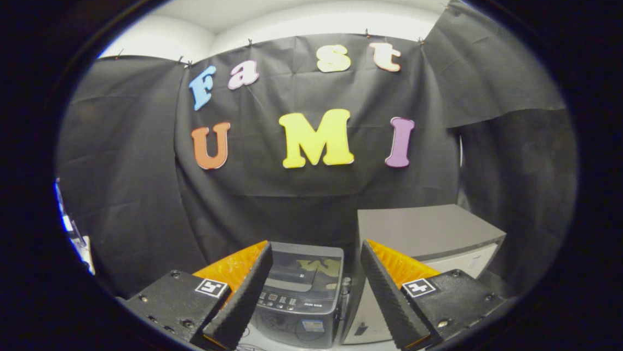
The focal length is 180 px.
If I'm looking through this camera, how far away is the spot at pixel (457, 95)? Round it. Write numbers in words.
Fifty centimetres
Which would the camera see as farther away: the spot at pixel (230, 61) or the spot at pixel (449, 118)?
The spot at pixel (230, 61)
is the camera less than 100 centimetres away from the spot at pixel (292, 68)
Yep
How far from the camera would you say the spot at pixel (339, 152) is? Round it. Write numbers in words.
Seventy centimetres
What is the distance between the camera and the spot at pixel (405, 58)? Round it. Write numbers in words.
Sixty centimetres
For this image, determine the depth of the spot at pixel (286, 56). Round it. Write numbers in words.
Sixty-eight centimetres
